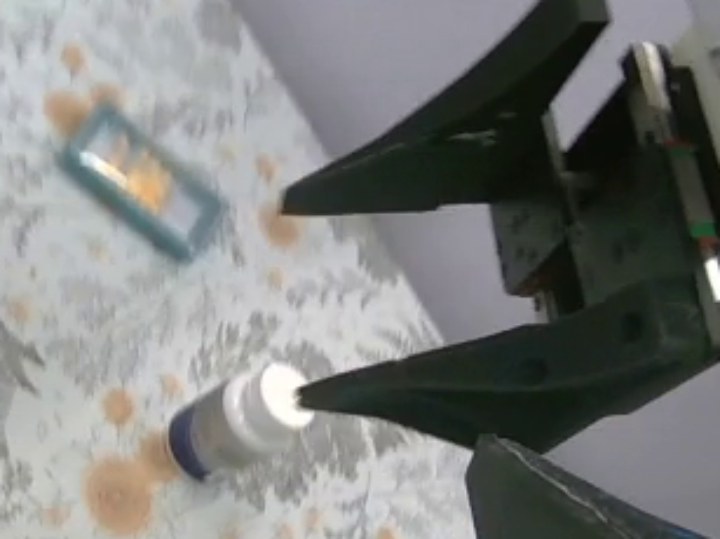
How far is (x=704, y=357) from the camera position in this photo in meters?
0.232

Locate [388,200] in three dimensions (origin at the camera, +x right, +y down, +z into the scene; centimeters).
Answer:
(0.9, -2.4, 33.5)

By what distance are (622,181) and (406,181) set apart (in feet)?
0.254

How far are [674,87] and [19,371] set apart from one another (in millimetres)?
363

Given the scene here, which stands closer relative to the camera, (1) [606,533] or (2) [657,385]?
(1) [606,533]

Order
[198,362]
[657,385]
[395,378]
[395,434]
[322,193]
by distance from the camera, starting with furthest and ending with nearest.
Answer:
1. [395,434]
2. [198,362]
3. [322,193]
4. [395,378]
5. [657,385]

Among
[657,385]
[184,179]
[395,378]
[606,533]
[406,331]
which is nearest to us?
[606,533]

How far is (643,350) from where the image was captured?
9.25 inches

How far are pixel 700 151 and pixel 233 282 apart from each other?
0.428m

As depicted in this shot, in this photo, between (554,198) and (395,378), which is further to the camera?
(554,198)

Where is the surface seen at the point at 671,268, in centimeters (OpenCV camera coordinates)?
(7.8, 0.0, 24.9)

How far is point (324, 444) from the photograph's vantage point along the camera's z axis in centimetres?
63.3

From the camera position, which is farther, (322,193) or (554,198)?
(322,193)

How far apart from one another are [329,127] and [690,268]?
0.622 meters

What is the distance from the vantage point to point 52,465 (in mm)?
472

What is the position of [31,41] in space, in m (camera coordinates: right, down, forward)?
(-0.224, -0.157, 0.617)

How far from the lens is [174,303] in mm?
595

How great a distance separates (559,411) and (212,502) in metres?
0.312

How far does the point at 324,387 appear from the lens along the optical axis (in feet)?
0.967

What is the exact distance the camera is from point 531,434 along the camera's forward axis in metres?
0.297

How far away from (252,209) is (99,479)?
0.271 meters

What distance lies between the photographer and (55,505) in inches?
18.18

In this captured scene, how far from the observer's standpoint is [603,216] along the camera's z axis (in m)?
0.282
